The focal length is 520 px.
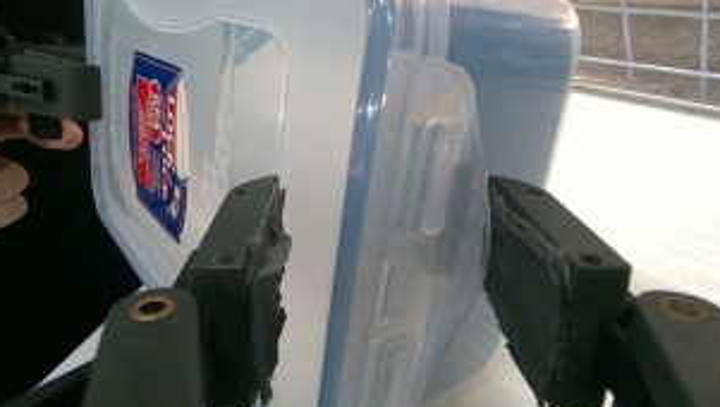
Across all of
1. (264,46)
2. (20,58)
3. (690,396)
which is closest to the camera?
(690,396)

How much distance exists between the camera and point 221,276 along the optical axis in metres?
0.067

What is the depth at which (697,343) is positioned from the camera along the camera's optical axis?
63mm

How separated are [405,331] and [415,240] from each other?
21 mm

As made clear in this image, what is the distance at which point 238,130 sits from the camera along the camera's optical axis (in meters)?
0.154

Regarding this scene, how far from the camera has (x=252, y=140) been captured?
0.143 meters

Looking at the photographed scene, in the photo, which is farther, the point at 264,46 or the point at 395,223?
the point at 264,46

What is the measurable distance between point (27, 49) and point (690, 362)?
0.990ft

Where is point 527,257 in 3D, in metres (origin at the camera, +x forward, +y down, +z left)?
(0.085, 0.009, -0.027)

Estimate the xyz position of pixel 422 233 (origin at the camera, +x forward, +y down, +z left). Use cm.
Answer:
(10.0, 0.6, -1.2)

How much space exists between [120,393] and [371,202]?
2.05 inches

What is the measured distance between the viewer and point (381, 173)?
91 mm

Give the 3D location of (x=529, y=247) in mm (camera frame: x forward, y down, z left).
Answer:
(84, 7, -27)

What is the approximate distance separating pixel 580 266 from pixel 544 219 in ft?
0.049

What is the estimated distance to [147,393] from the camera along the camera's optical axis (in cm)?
5.0

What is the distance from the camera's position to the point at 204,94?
0.554ft

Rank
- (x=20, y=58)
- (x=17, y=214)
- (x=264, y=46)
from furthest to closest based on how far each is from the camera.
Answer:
(x=17, y=214) → (x=20, y=58) → (x=264, y=46)

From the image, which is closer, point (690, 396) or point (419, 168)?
point (690, 396)

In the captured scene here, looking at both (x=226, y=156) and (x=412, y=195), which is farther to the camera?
(x=226, y=156)

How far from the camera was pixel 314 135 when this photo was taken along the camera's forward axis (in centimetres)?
10.8

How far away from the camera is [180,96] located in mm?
182

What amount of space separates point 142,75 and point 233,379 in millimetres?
170
